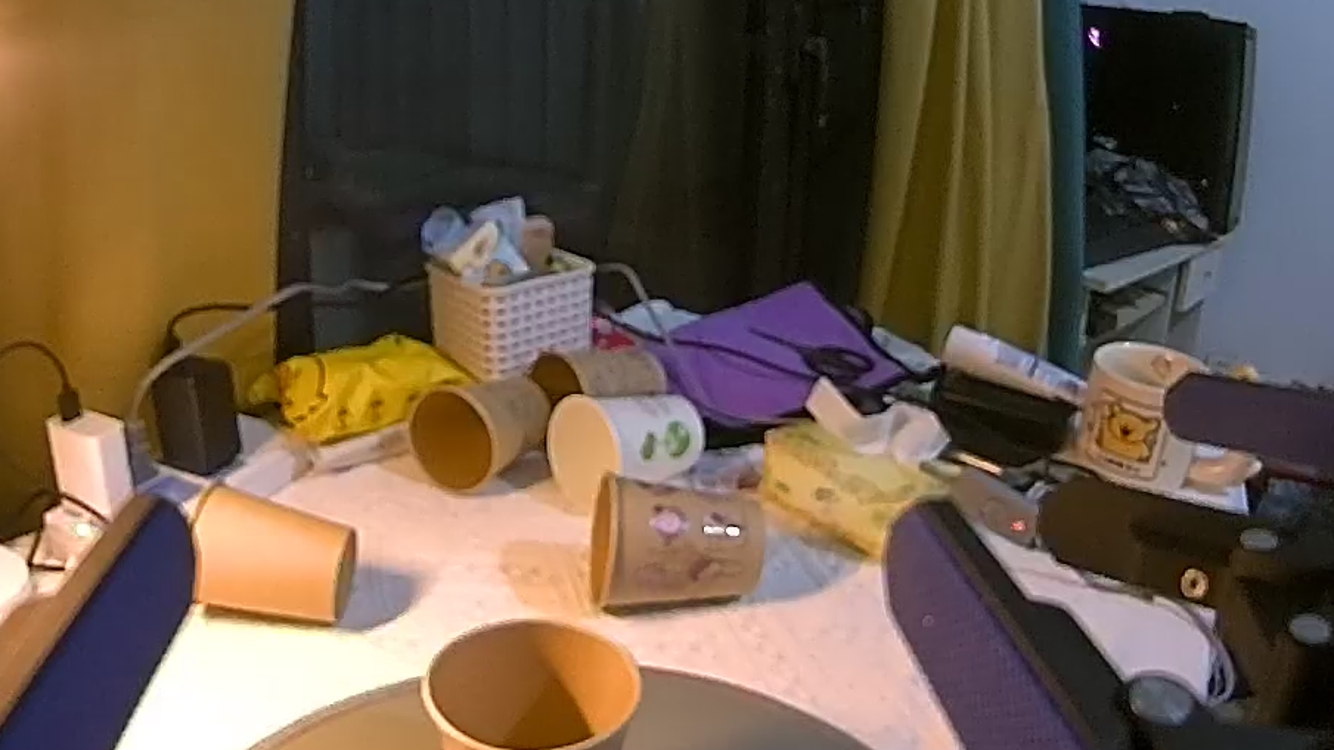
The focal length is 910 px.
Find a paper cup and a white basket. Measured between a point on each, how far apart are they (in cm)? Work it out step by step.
Paper cup: at (534, 703), depth: about 32.4 cm
White basket: at (493, 329), depth: about 64.3 cm
Difference across the image: about 12.8 cm
Depth difference = 64.3 - 32.4 = 31.9 cm
Straight-line distance = sqrt(difference across the image^2 + depth difference^2) = sqrt(12.8^2 + 31.9^2) = 34.4 cm
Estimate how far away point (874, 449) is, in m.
0.541
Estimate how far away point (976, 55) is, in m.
1.173
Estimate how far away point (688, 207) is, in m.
1.351
